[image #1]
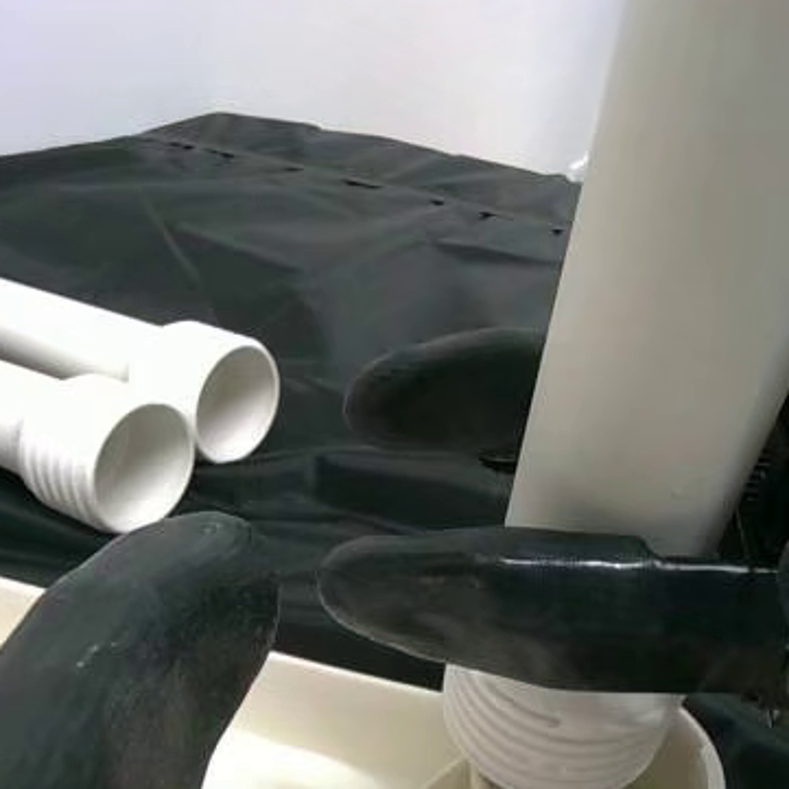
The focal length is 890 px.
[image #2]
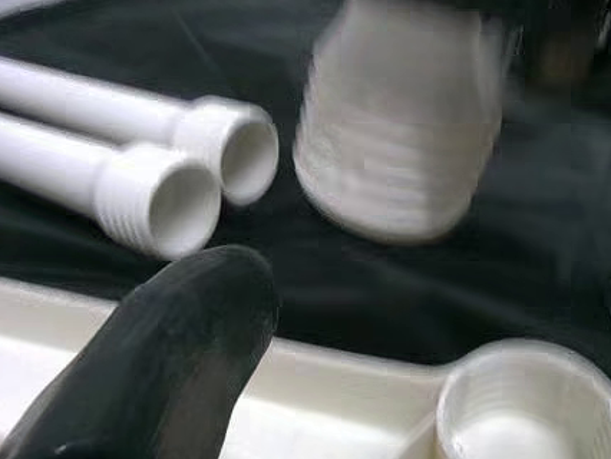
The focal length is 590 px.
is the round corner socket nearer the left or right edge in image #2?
left
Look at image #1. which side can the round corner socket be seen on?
left
